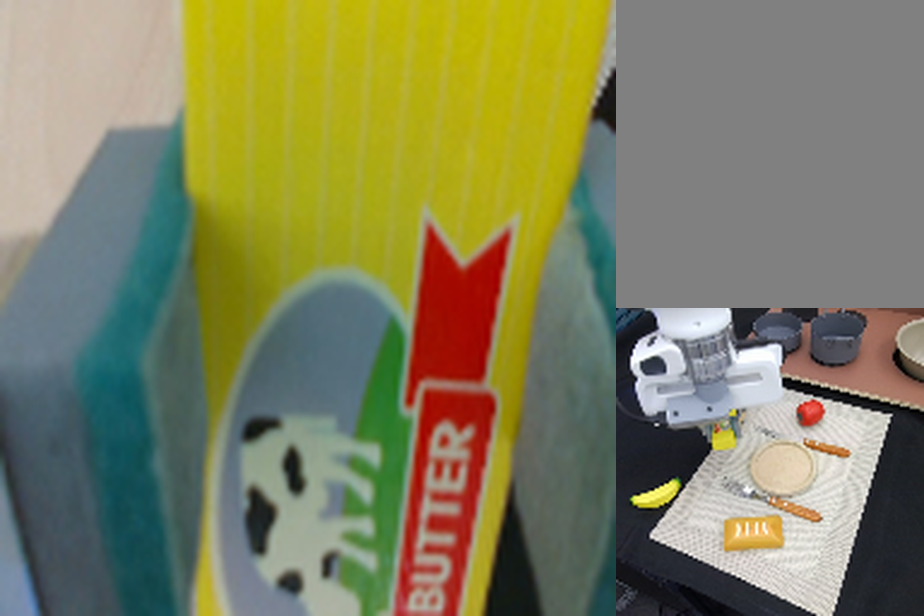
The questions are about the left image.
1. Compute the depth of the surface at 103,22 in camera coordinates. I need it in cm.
15.7 cm.
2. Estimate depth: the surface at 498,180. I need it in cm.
6.1 cm.
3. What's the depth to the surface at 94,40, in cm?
15.8 cm.
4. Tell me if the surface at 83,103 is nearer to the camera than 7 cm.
No.
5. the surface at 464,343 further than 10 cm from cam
No.
